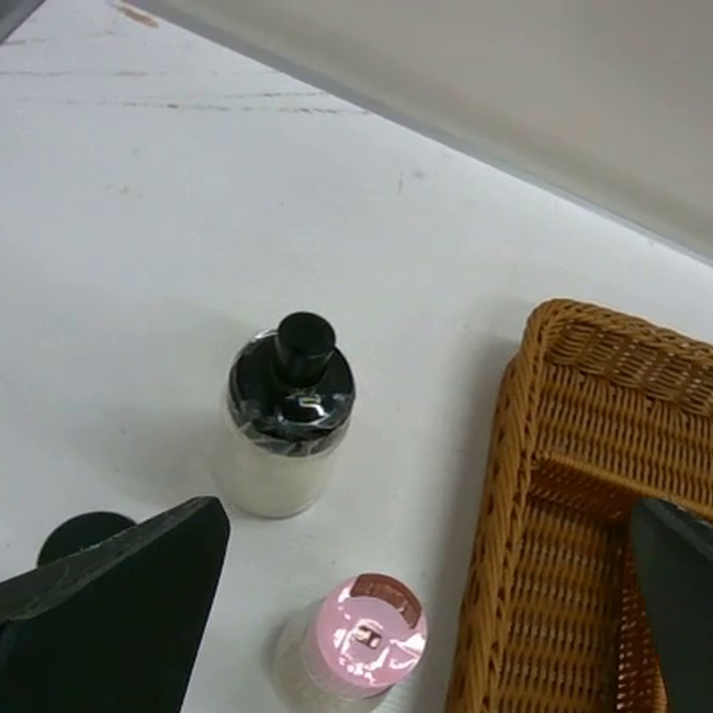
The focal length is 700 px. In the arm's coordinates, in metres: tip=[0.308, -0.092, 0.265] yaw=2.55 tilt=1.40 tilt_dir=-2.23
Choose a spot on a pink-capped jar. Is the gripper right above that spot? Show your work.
Pink-capped jar: pixel (347, 648)
Going straight down, the gripper lands at: (296, 660)
Gap right in the image ≈ 0.017 m
Gap up in the image ≈ 0.002 m
Image right, in the arm's axes = (cos(yaw), sin(yaw)) = (cos(2.55), sin(2.55)) = (-0.830, 0.558)
Image up, in the arm's axes = (-sin(yaw), cos(yaw)) = (-0.558, -0.830)
Move = gap right × image right + gap up × image up = 0.017 × (-0.830, 0.558) + 0.002 × (-0.558, -0.830) = (-0.015, 0.008) m
New position = tip + move = (0.308, -0.092) + (-0.015, 0.008) = (0.293, -0.084) m
Length of the move = √((-0.015)² + 0.008²) = 0.017 m
Lined up (within 0.02 m)? 0.017 < 0.02, so yes
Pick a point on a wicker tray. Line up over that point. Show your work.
Wicker tray: pixel (621, 409)
Going straight down, the gripper lands at: (296, 660)
Gap right in the image ≈ 0.223 m
Gap up in the image ≈ 0.202 m
Image right, in the arm's axes = (cos(yaw), sin(yaw)) = (cos(2.55), sin(2.55)) = (-0.830, 0.558)
Image up, in the arm's axes = (-sin(yaw), cos(yaw)) = (-0.558, -0.830)
Move = gap right × image right + gap up × image up = 0.223 × (-0.830, 0.558) + 0.202 × (-0.558, -0.830) = (-0.298, -0.043) m
New position = tip + move = (0.308, -0.092) + (-0.298, -0.043) = (0.010, -0.135) m
Length of the move = √((-0.298)² + (-0.043)²) = 0.301 m
Lined up before moving (within 0.02 m)? 0.301 ≥ 0.02, so no
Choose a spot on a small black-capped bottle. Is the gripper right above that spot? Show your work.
Small black-capped bottle: pixel (288, 399)
Going straight down, the gripper lands at: (296, 660)
Gap right in the image ≈ -0.019 m
Gap up in the image ≈ 0.105 m
Image right, in the arm's axes = (cos(yaw), sin(yaw)) = (cos(2.55), sin(2.55)) = (-0.830, 0.558)
Image up, in the arm's axes = (-sin(yaw), cos(yaw)) = (-0.558, -0.830)
Move = gap right × image right + gap up × image up = -0.019 × (-0.830, 0.558) + 0.105 × (-0.558, -0.830) = (-0.043, -0.098) m
New position = tip + move = (0.308, -0.092) + (-0.043, -0.098) = (0.265, -0.190) m
Length of the move = √((-0.043)² + (-0.098)²) = 0.107 m
Lined up (within 0.02 m)? 0.107 ≥ 0.02, so no
